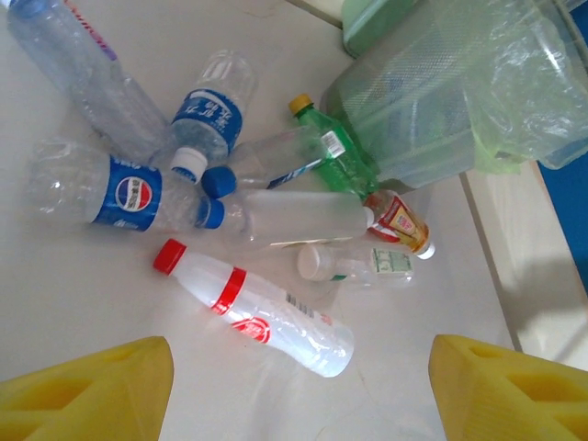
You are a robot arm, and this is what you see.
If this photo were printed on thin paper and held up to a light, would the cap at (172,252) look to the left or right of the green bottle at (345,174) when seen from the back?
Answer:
right
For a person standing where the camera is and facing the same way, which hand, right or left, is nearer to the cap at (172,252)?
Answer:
left
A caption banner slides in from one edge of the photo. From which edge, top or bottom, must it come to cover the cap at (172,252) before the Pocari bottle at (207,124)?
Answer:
bottom
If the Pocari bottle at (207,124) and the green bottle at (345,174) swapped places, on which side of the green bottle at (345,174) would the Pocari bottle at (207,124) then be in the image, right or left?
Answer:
right
